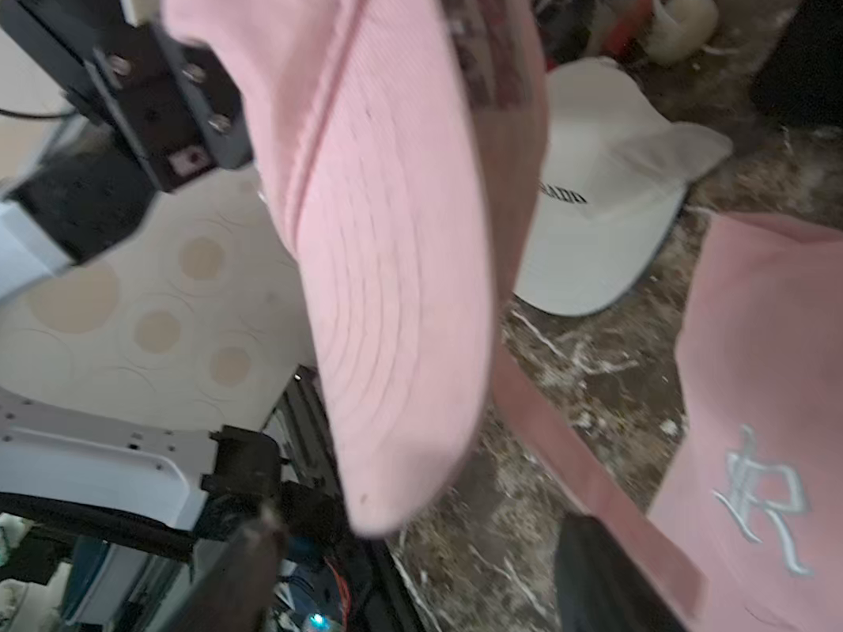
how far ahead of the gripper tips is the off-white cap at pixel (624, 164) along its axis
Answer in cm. 29.7 cm
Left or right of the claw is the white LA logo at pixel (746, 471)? right
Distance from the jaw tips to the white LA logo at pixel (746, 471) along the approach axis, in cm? 8.9 cm
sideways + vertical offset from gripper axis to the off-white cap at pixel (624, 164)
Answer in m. right: 0.142 m / down: 0.033 m
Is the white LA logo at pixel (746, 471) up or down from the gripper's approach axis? down
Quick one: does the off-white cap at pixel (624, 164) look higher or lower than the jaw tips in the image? higher
